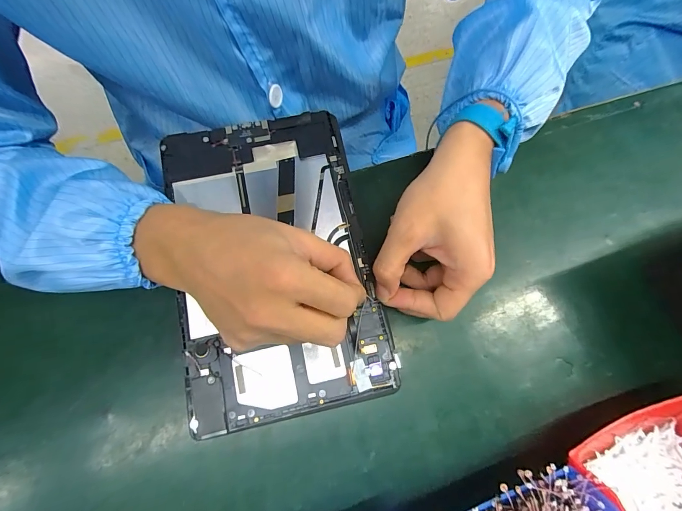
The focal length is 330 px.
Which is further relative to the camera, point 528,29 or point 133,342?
point 133,342

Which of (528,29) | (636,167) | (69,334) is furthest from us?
(636,167)

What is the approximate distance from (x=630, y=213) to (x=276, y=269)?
1.104ft

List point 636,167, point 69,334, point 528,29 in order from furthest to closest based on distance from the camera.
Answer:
point 636,167
point 69,334
point 528,29

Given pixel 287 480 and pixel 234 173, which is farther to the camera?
pixel 234 173

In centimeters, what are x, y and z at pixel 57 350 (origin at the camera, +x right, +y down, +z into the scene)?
(-22.3, 7.5, 26.0)

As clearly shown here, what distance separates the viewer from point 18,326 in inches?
10.31

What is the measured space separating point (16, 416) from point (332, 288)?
0.261m

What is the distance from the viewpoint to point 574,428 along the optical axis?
260 millimetres

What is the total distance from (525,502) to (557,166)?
28.6 cm

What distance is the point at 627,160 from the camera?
319 mm

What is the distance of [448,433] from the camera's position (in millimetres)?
255

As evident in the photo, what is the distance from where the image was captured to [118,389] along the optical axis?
0.254 metres

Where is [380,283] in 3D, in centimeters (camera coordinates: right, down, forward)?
(2.9, 2.1, 24.6)

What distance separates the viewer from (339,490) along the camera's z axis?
0.243 m

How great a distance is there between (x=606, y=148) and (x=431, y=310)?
25.9 cm

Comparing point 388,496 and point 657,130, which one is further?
point 657,130

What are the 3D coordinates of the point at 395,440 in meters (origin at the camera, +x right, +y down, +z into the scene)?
(0.042, 0.142, 0.254)

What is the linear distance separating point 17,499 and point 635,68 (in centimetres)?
96.6

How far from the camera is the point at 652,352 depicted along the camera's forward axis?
0.882ft

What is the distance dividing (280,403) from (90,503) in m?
0.150

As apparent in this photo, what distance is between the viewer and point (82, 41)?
0.239 metres

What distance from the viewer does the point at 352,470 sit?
24.8 centimetres
